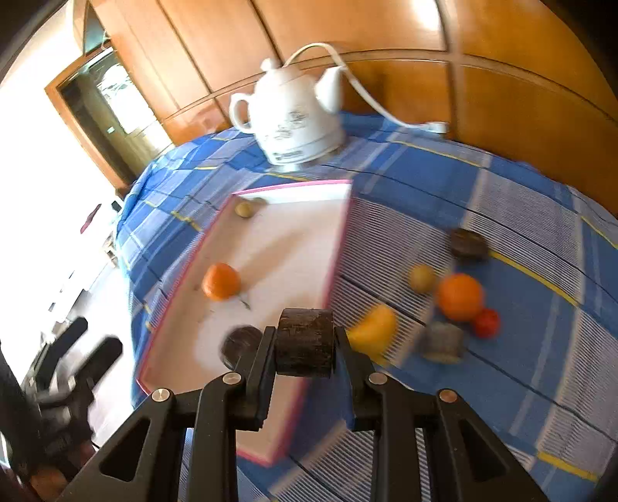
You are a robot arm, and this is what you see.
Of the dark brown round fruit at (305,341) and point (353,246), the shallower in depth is the dark brown round fruit at (305,341).
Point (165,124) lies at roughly 108 cm from the camera.
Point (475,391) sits 14 cm from the camera.
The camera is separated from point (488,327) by 15 cm.
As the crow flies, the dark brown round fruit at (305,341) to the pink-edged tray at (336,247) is 13 cm.
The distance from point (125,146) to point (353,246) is 460 cm.
